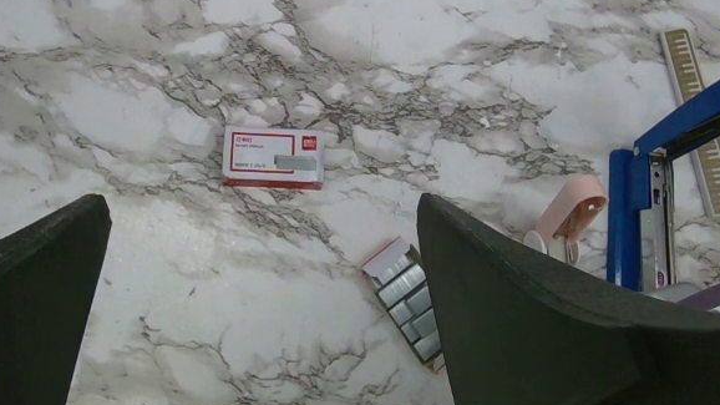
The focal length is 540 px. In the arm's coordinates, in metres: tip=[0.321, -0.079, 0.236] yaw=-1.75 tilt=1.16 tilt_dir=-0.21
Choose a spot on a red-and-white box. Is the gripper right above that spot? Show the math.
Red-and-white box: pixel (273, 156)
Spot straight below the gripper: (246, 260)
Offset right in the picture ≈ 0.016 m
Offset up in the picture ≈ 0.067 m
Picture right, in the arm's axes = (cos(yaw), sin(yaw)) = (cos(-1.75), sin(-1.75)) = (-0.178, -0.984)
Picture up, in the arm's axes = (-sin(yaw), cos(yaw)) = (0.984, -0.178)
Move = offset right · picture right + offset up · picture up = 0.016 · (-0.178, -0.984) + 0.067 · (0.984, -0.178) = (0.063, -0.028) m
Target = tip + move = (0.321, -0.079) + (0.063, -0.028) = (0.384, -0.107) m
Length of the move = √(0.063² + (-0.028)²) = 0.069 m
Lined up (within 0.02 m)? 0.069 ≥ 0.02, so no
